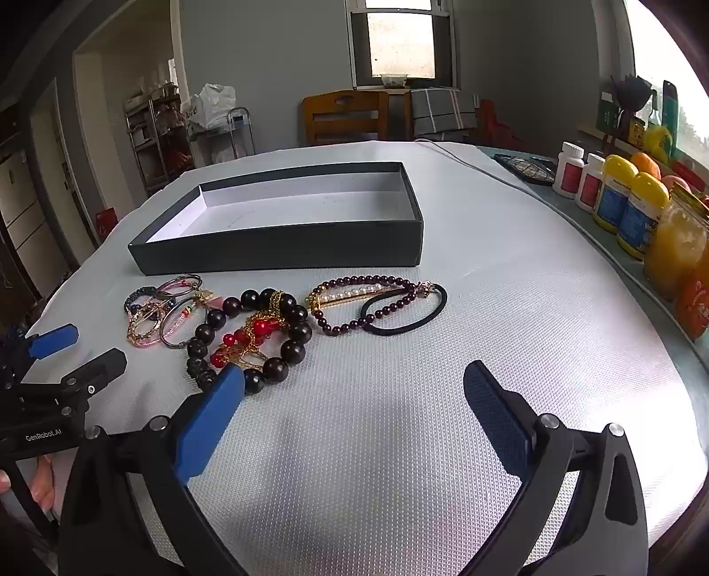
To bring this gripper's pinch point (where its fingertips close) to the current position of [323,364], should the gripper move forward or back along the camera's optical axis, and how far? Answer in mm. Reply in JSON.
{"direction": "forward", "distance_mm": 25}

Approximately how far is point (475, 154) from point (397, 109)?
0.767 m

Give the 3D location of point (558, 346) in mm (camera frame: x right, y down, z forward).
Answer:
(140, 38, 143)

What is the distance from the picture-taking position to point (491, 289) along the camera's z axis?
7.46 inches

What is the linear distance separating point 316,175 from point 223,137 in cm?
115.7

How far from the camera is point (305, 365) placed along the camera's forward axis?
15.4 centimetres

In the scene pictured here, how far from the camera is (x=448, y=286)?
0.196 metres

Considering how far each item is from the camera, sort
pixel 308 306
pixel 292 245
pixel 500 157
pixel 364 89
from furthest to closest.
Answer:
1. pixel 364 89
2. pixel 500 157
3. pixel 292 245
4. pixel 308 306

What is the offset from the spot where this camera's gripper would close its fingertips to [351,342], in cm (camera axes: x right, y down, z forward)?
(-0.1, -0.5, 3.5)

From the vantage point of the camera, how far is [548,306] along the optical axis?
17.1 centimetres

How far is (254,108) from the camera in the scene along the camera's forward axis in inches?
43.40

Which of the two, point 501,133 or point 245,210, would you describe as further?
point 501,133

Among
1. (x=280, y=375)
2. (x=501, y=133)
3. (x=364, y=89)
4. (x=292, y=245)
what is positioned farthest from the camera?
(x=364, y=89)

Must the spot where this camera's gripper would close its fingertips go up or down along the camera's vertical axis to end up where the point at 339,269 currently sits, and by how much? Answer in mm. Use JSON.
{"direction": "up", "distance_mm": 54}

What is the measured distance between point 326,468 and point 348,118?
4.495ft

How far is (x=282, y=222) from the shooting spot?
289 millimetres

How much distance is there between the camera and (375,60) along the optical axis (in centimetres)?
102.4

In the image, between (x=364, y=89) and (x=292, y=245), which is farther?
(x=364, y=89)

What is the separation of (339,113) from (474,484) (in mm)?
1395

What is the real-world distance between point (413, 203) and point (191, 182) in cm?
55.0

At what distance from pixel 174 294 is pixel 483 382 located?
0.248m

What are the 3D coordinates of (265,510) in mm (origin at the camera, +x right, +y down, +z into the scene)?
(-40, 101, 90)

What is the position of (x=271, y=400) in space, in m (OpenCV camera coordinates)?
(-0.044, 0.060, 0.137)

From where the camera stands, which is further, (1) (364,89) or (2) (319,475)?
(1) (364,89)

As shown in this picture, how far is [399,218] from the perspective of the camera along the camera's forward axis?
0.903 ft

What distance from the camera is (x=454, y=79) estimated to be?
1.015 m

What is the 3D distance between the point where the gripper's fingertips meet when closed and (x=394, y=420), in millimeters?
35
